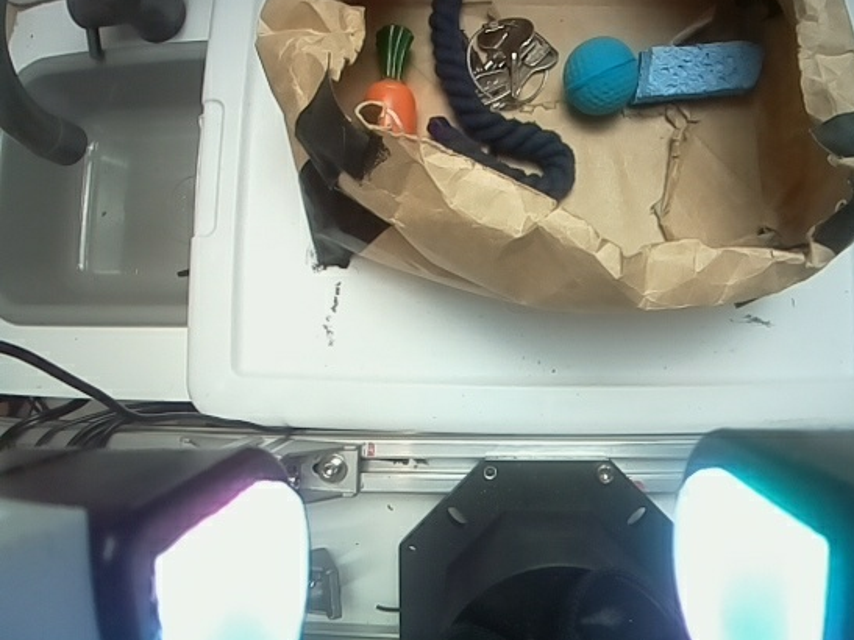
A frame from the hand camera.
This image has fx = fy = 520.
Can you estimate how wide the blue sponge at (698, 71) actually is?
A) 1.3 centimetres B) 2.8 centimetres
B
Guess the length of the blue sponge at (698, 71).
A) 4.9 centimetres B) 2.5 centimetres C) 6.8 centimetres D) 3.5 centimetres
C
